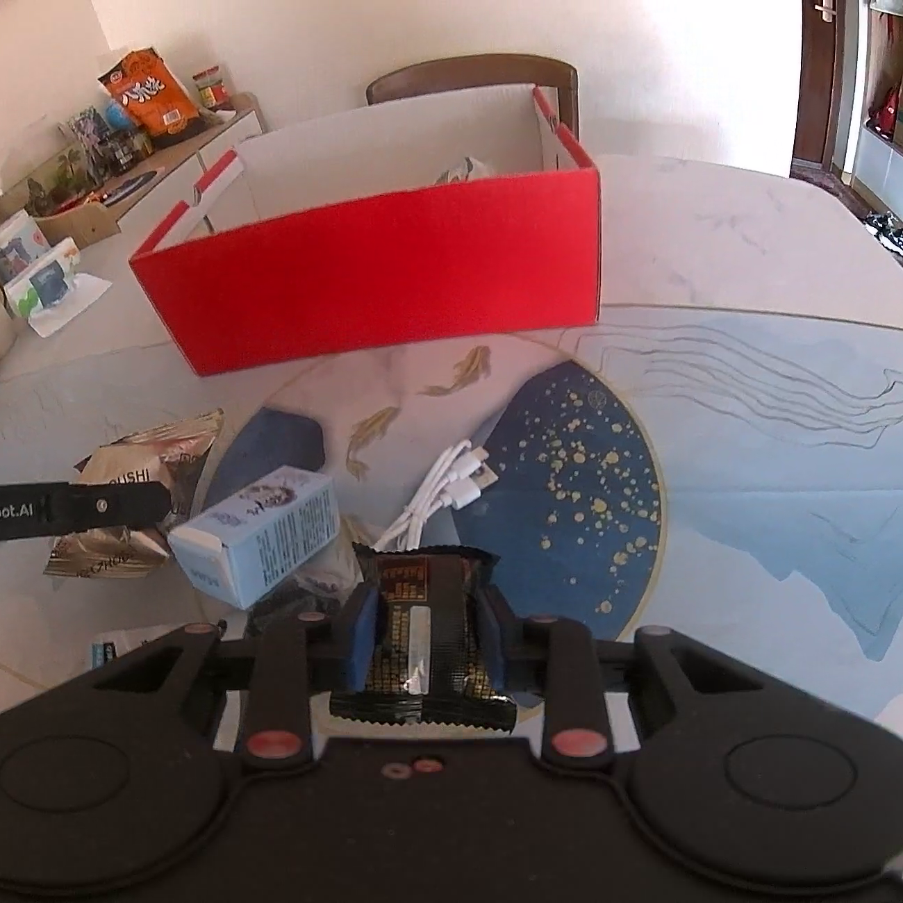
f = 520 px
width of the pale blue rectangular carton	42mm
